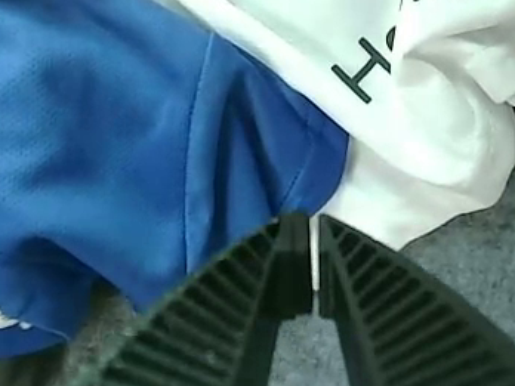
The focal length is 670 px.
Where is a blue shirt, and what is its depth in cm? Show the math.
Location: (99, 139)
Edge pixels: (10, 355), (187, 17)
Apparent size = sqrt((187 - 10)^2 + (355 - 17)^2) = 382 px
Actual size: about 12.3 cm
Depth = focal length * actual size / apparent size = 670 * 12.3 / 382 = 21.6 cm
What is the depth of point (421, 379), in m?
0.09
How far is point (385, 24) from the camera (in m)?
0.23
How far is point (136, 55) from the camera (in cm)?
20.5
